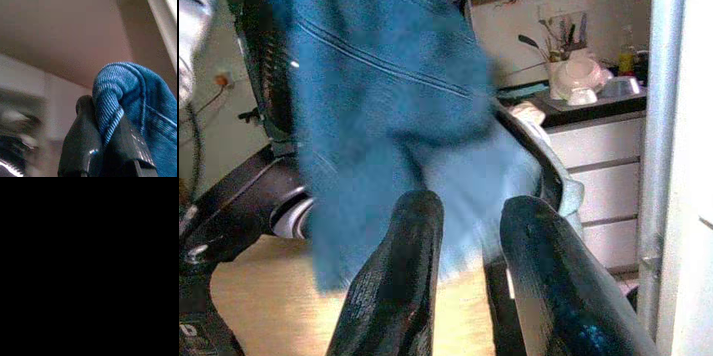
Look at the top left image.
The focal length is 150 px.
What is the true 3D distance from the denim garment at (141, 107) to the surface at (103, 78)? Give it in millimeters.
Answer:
35
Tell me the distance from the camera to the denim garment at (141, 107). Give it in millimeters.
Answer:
94
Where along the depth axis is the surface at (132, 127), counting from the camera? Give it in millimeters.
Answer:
64
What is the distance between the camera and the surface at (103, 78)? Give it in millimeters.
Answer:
77
